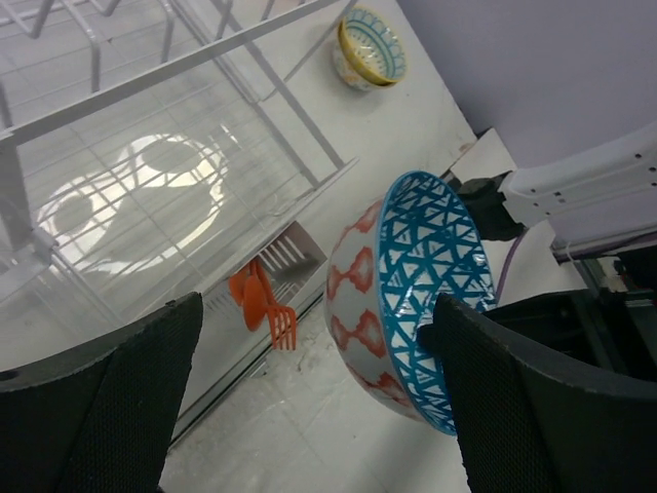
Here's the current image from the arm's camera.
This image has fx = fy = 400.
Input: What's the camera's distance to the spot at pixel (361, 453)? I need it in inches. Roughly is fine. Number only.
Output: 19
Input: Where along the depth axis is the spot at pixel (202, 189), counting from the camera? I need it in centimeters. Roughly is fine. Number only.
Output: 44
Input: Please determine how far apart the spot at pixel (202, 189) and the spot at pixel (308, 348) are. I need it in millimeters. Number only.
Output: 215
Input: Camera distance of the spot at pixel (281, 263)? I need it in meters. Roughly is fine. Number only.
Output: 0.38
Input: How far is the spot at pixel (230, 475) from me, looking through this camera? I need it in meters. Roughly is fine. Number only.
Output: 0.39
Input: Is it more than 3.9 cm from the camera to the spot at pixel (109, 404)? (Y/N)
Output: Y
